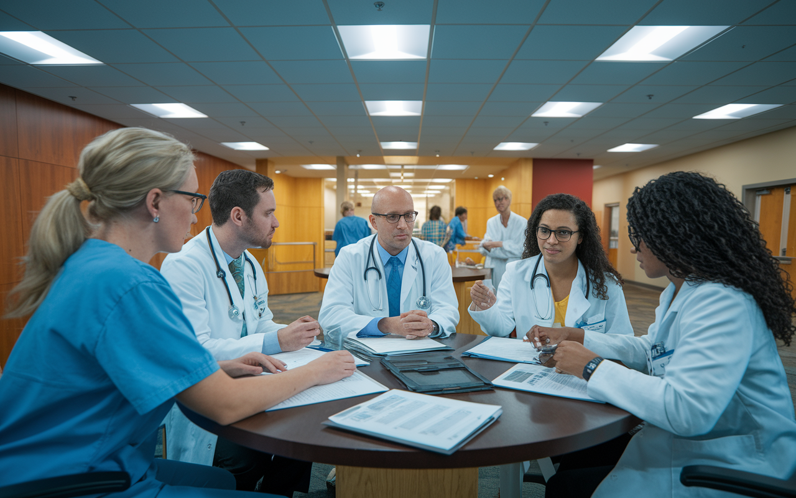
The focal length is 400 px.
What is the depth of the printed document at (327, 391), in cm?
110.2
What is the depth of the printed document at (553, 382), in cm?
120.4
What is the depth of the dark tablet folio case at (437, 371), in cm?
125.5
